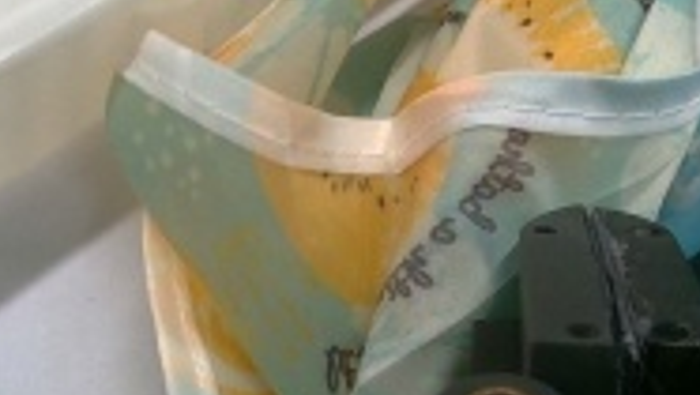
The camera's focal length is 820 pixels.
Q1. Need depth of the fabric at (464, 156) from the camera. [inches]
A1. 3.4

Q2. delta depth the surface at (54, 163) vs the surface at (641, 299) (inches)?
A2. 2.1

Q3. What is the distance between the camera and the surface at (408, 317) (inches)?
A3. 3.4

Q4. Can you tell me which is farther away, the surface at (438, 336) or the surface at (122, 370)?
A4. surface at (122, 370)

